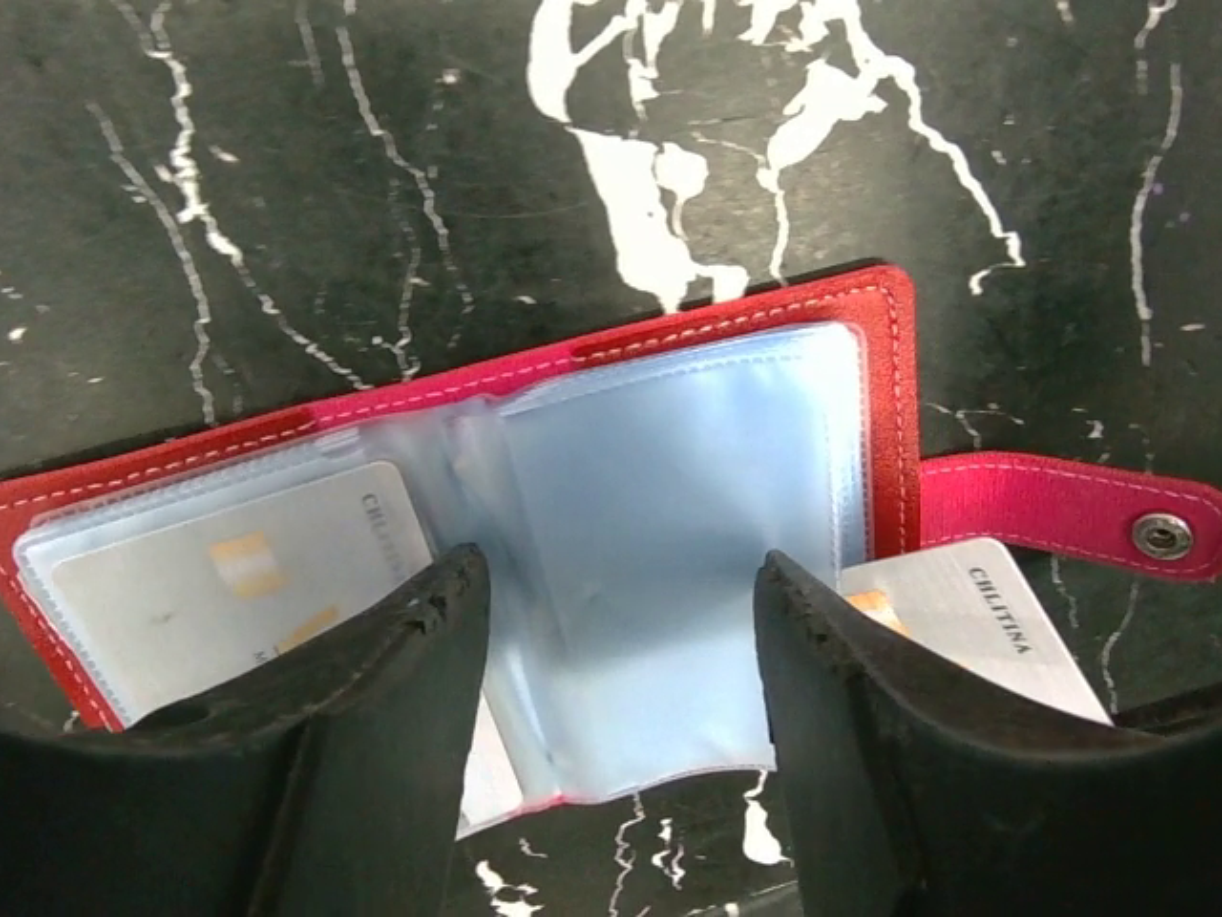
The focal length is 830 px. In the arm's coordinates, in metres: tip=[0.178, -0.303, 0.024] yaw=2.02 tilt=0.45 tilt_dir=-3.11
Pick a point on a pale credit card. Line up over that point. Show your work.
Pale credit card: pixel (951, 597)
Going straight down, the gripper lands at: (617, 564)
Error right in the image ~ 0.051 m
Error up in the image ~ 0.003 m
Image right, in the arm's axes = (cos(yaw), sin(yaw)) = (cos(2.02), sin(2.02)) = (-0.434, 0.901)
Image up, in the arm's axes = (-sin(yaw), cos(yaw)) = (-0.901, -0.434)
Move = error right * image right + error up * image up = 0.051 * (-0.434, 0.901) + 0.003 * (-0.901, -0.434) = (-0.025, 0.045) m
New position = tip + move = (0.178, -0.303) + (-0.025, 0.045) = (0.153, -0.258) m
Length of the move = sqrt((-0.025)**2 + 0.045**2) = 0.051 m
Lined up before the move (within 0.02 m)? 0.051 >= 0.02, so no
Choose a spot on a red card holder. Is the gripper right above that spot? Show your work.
Red card holder: pixel (1053, 505)
Going straight down, the gripper lands at: (617, 564)
Error right in the image ~ 0.086 m
Error up in the image ~ 0.004 m
Image right, in the arm's axes = (cos(yaw), sin(yaw)) = (cos(2.02), sin(2.02)) = (-0.434, 0.901)
Image up, in the arm's axes = (-sin(yaw), cos(yaw)) = (-0.901, -0.434)
Move = error right * image right + error up * image up = 0.086 * (-0.434, 0.901) + 0.004 * (-0.901, -0.434) = (-0.041, 0.076) m
New position = tip + move = (0.178, -0.303) + (-0.041, 0.076) = (0.137, -0.227) m
Length of the move = sqrt((-0.041)**2 + 0.076**2) = 0.086 m
Lined up (within 0.02 m)? 0.086 >= 0.02, so no
